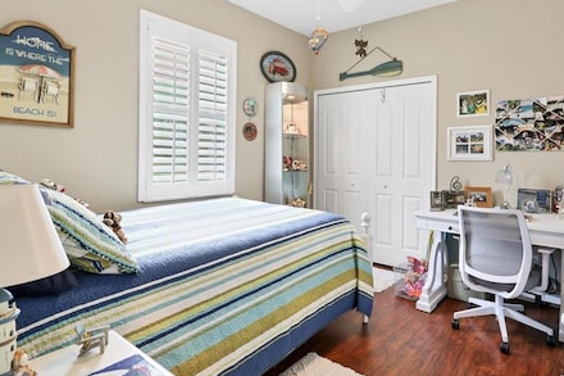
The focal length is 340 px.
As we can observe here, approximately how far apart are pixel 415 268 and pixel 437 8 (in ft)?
8.39

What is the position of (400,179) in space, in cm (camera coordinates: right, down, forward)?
(131, -11, 354)

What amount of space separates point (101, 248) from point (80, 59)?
1.80m

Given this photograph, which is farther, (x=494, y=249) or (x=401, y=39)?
(x=401, y=39)

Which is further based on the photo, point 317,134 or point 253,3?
point 317,134

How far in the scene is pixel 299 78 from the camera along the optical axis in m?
4.15

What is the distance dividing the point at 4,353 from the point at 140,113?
2.19m

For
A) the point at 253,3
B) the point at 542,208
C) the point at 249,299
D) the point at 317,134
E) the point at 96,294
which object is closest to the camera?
the point at 96,294

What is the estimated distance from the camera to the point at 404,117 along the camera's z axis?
3.45 meters

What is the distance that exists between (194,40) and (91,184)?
59.0 inches

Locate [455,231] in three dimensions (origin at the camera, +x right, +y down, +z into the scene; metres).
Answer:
(1.36, 0.33, 2.52)

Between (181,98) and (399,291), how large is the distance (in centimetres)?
259

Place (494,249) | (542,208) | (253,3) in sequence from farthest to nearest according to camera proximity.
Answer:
(253,3), (542,208), (494,249)

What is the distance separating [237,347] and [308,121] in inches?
121

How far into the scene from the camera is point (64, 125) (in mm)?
2466

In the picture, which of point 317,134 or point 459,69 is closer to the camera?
point 459,69

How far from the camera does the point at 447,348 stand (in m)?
2.18

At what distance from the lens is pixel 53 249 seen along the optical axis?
2.82ft

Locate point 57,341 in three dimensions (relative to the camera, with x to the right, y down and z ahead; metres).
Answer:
(-0.67, 0.46, 1.17)

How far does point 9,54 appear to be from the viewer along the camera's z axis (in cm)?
221

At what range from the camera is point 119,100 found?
272 centimetres

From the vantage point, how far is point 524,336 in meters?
2.25

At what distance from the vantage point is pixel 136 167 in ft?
9.42
